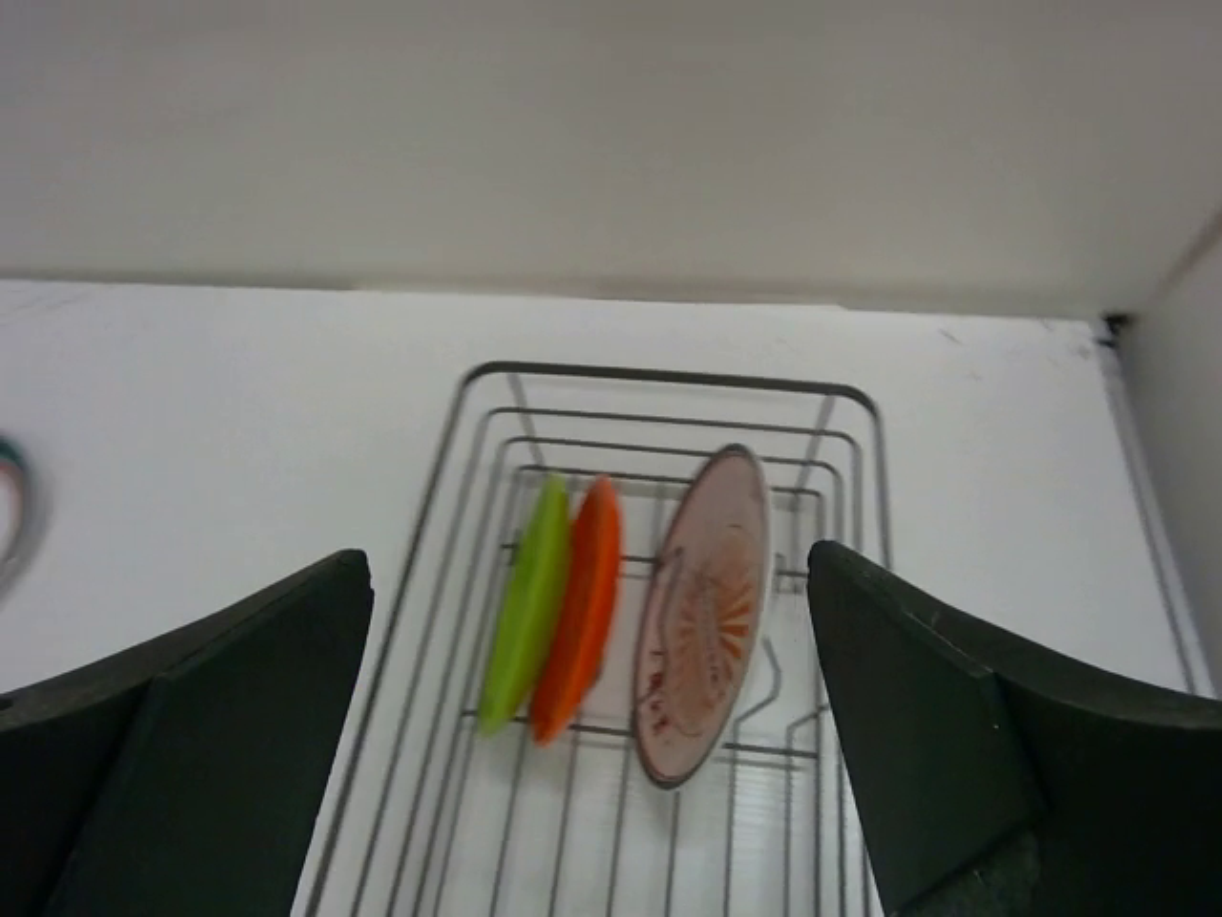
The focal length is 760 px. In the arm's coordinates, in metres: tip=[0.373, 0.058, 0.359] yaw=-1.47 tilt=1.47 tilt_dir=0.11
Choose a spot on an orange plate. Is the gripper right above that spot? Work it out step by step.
Orange plate: pixel (587, 610)
Going straight down, the gripper lands at: (649, 828)
Gap right in the image ≈ -0.022 m
Gap up in the image ≈ 0.075 m
Image right, in the arm's axes = (cos(yaw), sin(yaw)) = (cos(-1.47), sin(-1.47)) = (0.101, -0.995)
Image up, in the arm's axes = (-sin(yaw), cos(yaw)) = (0.995, 0.101)
Move = gap right × image right + gap up × image up = -0.022 × (0.101, -0.995) + 0.075 × (0.995, 0.101) = (0.072, 0.029) m
New position = tip + move = (0.373, 0.058) + (0.072, 0.029) = (0.445, 0.087) m
Length of the move = √(0.072² + 0.029²) = 0.078 m
Lined up (within 0.02 m)? 0.078 ≥ 0.02, so no
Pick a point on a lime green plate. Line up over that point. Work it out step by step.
Lime green plate: pixel (541, 572)
Going straight down, the gripper lands at: (649, 828)
Gap right in the image ≈ -0.042 m
Gap up in the image ≈ 0.090 m
Image right, in the arm's axes = (cos(yaw), sin(yaw)) = (cos(-1.47), sin(-1.47)) = (0.101, -0.995)
Image up, in the arm's axes = (-sin(yaw), cos(yaw)) = (0.995, 0.101)
Move = gap right × image right + gap up × image up = -0.042 × (0.101, -0.995) + 0.090 × (0.995, 0.101) = (0.085, 0.051) m
New position = tip + move = (0.373, 0.058) + (0.085, 0.051) = (0.458, 0.109) m
Length of the move = √(0.085² + 0.051²) = 0.099 m
Lined up before moving (within 0.02 m)? 0.099 ≥ 0.02, so no
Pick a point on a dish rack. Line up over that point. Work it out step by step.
Dish rack: pixel (464, 822)
Going straight down, the gripper lands at: (649, 828)
Gap right in the image ≈ -0.106 m
Gap up in the image ≈ 0.006 m
Image right, in the arm's axes = (cos(yaw), sin(yaw)) = (cos(-1.47), sin(-1.47)) = (0.101, -0.995)
Image up, in the arm's axes = (-sin(yaw), cos(yaw)) = (0.995, 0.101)
Move = gap right × image right + gap up × image up = -0.106 × (0.101, -0.995) + 0.006 × (0.995, 0.101) = (-0.005, 0.106) m
New position = tip + move = (0.373, 0.058) + (-0.005, 0.106) = (0.368, 0.164) m
Length of the move = √((-0.005)² + 0.106²) = 0.106 m
Lined up before moving (within 0.02 m)? 0.106 ≥ 0.02, so no
